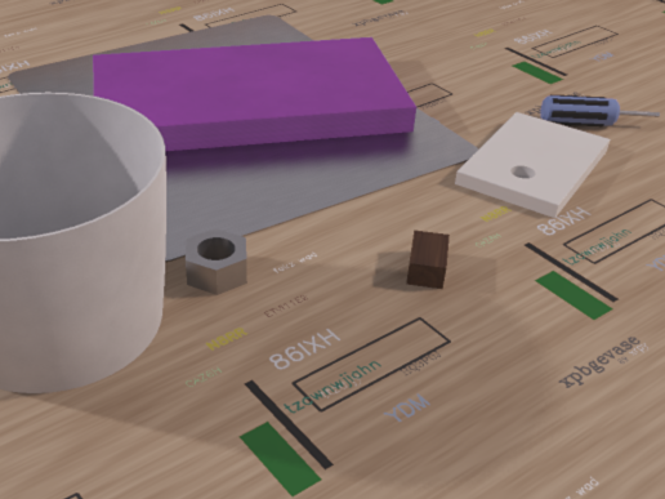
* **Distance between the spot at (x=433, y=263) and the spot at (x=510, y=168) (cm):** 14.7
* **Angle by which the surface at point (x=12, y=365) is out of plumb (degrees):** 7
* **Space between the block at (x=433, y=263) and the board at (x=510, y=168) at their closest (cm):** 8.5
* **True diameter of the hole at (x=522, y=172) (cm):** 1.8
